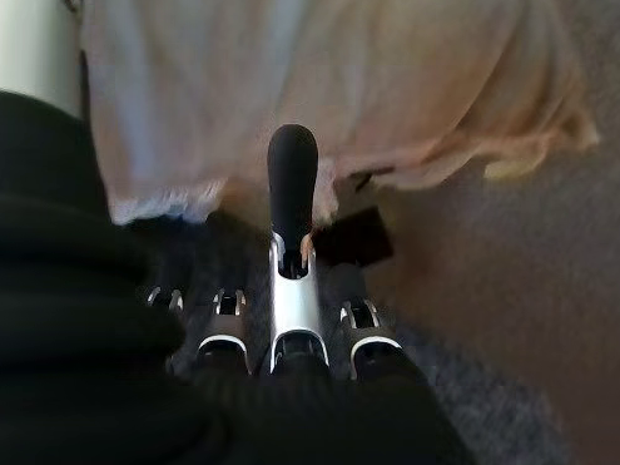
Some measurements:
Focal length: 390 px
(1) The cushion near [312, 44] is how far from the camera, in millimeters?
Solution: 149 millimeters, roughly.
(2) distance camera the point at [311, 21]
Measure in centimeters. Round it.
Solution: The depth is 15 centimeters.
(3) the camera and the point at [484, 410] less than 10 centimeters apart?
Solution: Nope.
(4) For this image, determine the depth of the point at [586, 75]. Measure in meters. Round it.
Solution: About 0.37 meters from the camera.
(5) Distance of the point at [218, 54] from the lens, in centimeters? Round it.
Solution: The camera is 13 centimeters from the point at [218, 54].
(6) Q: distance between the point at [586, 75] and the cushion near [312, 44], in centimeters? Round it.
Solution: Roughly 33 centimeters in a straight line.
